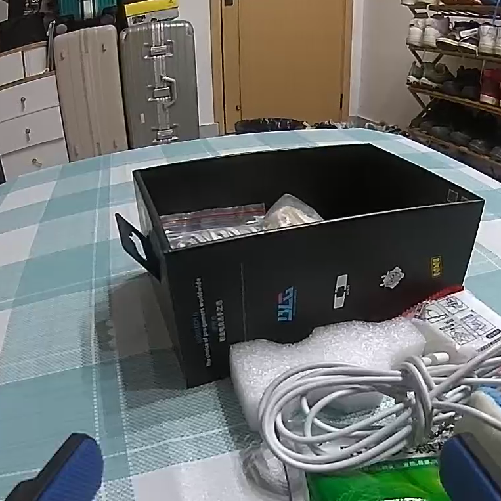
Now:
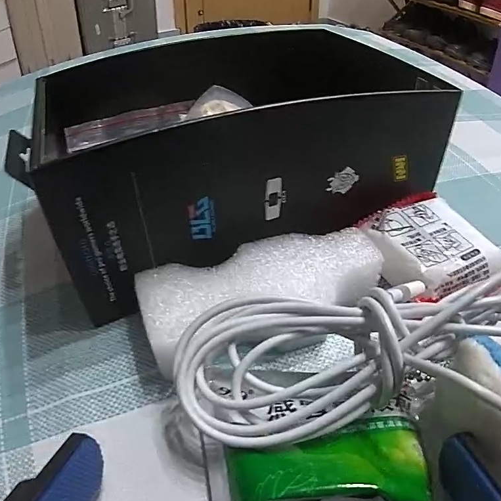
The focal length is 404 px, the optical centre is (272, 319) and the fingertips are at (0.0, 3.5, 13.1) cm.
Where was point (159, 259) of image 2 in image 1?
[250, 334]
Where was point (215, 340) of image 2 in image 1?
[291, 393]
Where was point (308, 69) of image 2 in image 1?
[356, 179]
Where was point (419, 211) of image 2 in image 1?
[451, 302]
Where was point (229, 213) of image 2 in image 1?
[306, 301]
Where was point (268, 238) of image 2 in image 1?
[336, 324]
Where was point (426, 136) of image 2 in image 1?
[456, 240]
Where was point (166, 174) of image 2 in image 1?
[263, 267]
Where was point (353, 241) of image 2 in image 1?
[401, 328]
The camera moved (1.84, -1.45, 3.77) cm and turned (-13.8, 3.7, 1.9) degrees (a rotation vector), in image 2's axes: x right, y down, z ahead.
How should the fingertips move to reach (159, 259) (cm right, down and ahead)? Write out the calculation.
Same point in image 1: (250, 334)
Lens distortion: small
With the camera's turn undone = (250, 334) rotated by (13.8, -3.7, -1.9) degrees = (222, 237)
Disparity in x = 222 - 159 = 63 px
Pixels from centre = 222 - 272 = -50 px
Depth = (focal length * move right - pixels from centre * move ahead) / disparity = (404 * 1.84 - (-50) * 3.77) / 63 = (743.36 - (-188.5)) / 63 = 931.86 / 63 = 14.8 cm
Right of the camera ~ -4.3 cm
Down from the camera ~ -2.3 cm
Offset = (right, down, depth) - fingertips = (-4.3, -2.3, 14.8) - (0.0, 3.5, 13.1) = (-4.3, -5.8, 1.7) cm
Between the fingers? no
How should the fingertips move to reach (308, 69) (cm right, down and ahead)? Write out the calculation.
Same point in image 1: (356, 179)
Lens distortion: large, but it has little effect on this depth
With the camera's turn undone = (356, 179) rotated by (13.8, -3.7, -1.9) degrees = (331, 57)
Disparity in x = 331 - 308 = 23 px
Pixels from centre = 331 - 272 = 59 px
Depth = (focal length * move right - pixels from centre * move ahead) / disparity = (404 * 1.84 - 59 * 3.77) / 23 = (743.36 - 222.43) / 23 = 520.93 / 23 = 22.6 cm
Right of the camera ~ 2.3 cm
Down from the camera ~ -16.2 cm
Offset = (right, down, depth) - fingertips = (2.3, -16.2, 22.6) - (0.0, 3.5, 13.1) = (2.3, -19.7, 9.5) cm
Between the fingers? no
